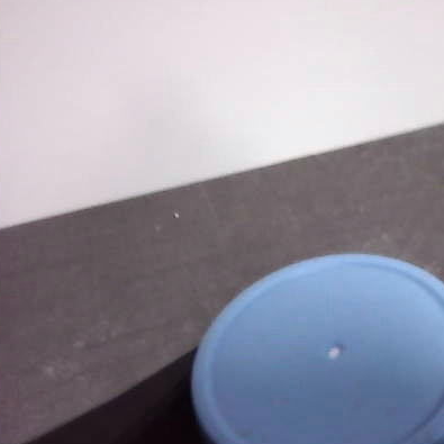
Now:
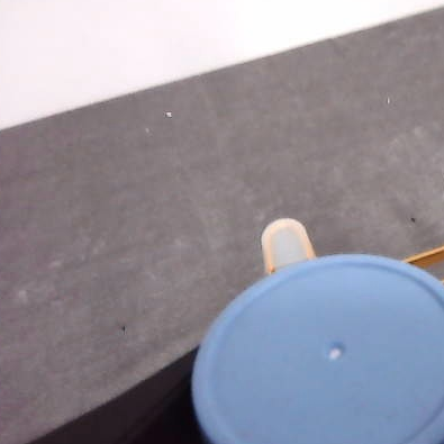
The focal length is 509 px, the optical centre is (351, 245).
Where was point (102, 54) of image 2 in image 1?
[125, 165]
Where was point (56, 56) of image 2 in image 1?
[86, 167]
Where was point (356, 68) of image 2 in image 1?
[335, 181]
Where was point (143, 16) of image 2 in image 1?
[163, 137]
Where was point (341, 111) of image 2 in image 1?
[322, 218]
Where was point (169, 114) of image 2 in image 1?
[176, 214]
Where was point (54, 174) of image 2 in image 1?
[76, 265]
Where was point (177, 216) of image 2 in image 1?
[184, 304]
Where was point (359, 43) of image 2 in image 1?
[336, 160]
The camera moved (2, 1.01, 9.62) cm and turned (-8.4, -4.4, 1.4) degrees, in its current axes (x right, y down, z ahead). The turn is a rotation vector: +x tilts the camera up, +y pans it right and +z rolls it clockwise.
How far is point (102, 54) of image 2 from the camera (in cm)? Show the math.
In image 1: (125, 165)
Lens distortion: small
Without the rotation = (125, 165) rotated by (8.4, 4.4, -1.4) degrees = (161, 95)
Shift in x = 161 - 102 = 59 px
Pixels from centre = 161 - 351 = -190 px
Depth = (focal length · move right - pixels from centre · move ahead) / shift = (509 · 2 - (-190) · 9.62) / 59 = (1018 - (-1827.8)) / 59 = 2845.8 / 59 = 48.2 cm
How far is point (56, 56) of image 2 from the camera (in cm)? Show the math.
In image 1: (86, 167)
Lens distortion: small
Without the rotation = (86, 167) rotated by (8.4, 4.4, -1.4) degrees = (124, 99)
Shift in x = 124 - 56 = 68 px
Pixels from centre = 124 - 351 = -227 px
Depth = (focal length · move right - pixels from centre · move ahead) / shift = (509 · 2 - (-227) · 9.62) / 68 = (1018 - (-2183.74)) / 68 = 3201.74 / 68 = 47.1 cm
